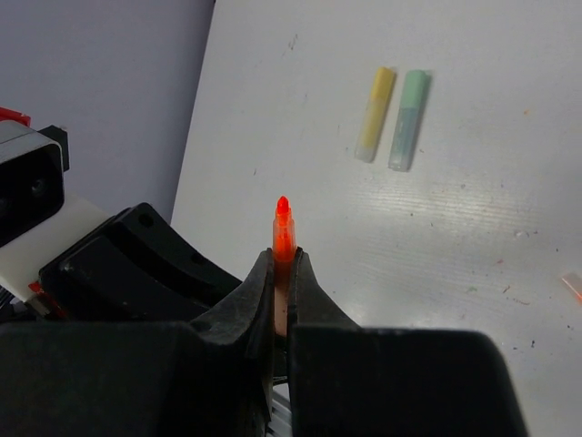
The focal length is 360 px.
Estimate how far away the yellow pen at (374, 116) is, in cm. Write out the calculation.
Physical span ≈ 11.8 cm
Opposite edges: (363, 160), (387, 68)
Apparent span = √((387 − 363)² + (160 − 68)²) = 95 px
Distance from the camera = focal length × physical span / apparent span = 360 × 11.8 / 95 = 44.7 cm
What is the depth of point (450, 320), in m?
0.375
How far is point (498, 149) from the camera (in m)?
0.365
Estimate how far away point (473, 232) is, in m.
0.371
